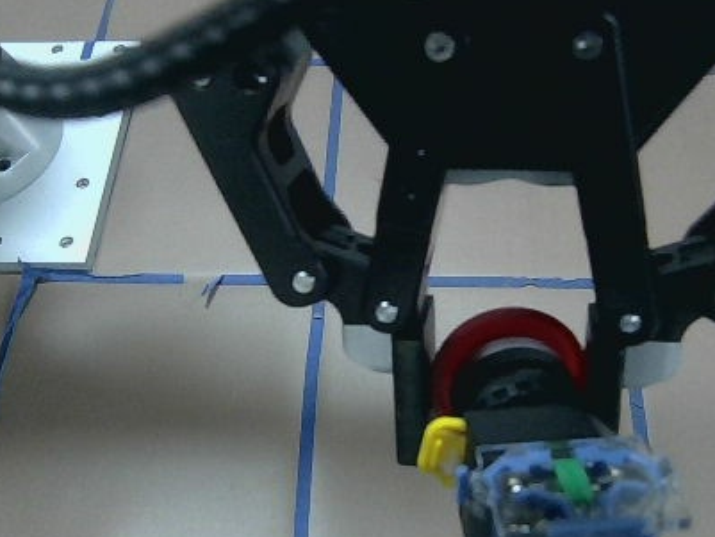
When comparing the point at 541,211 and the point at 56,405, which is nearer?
the point at 56,405

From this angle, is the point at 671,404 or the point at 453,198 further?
the point at 453,198

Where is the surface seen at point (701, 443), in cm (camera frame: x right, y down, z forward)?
(24.4, 12.4, 56.9)

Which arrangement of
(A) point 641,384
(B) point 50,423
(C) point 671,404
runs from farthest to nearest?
(B) point 50,423 > (C) point 671,404 > (A) point 641,384

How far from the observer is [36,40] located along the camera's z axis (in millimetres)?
851

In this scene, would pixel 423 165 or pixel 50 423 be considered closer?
pixel 423 165

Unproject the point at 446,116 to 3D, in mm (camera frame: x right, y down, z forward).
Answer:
(17, -29, 158)

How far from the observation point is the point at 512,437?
161mm

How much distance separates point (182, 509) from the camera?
0.580m

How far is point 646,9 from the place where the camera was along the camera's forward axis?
141 mm

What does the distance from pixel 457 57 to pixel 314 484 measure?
47.2cm

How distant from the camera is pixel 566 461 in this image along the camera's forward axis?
148 mm

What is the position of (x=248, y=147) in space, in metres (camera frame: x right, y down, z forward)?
(-0.022, -0.025, 0.172)

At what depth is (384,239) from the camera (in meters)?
0.174

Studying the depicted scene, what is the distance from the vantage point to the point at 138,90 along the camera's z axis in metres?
0.151

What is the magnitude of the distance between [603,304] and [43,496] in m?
0.530

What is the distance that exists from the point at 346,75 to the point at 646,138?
5.8cm

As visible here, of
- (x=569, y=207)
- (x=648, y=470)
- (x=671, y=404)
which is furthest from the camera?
(x=569, y=207)

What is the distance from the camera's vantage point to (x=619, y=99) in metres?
0.149

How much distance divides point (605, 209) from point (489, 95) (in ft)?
0.106

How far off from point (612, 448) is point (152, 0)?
821 mm

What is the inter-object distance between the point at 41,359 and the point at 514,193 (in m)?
0.405

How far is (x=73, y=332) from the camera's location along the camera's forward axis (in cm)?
66.5
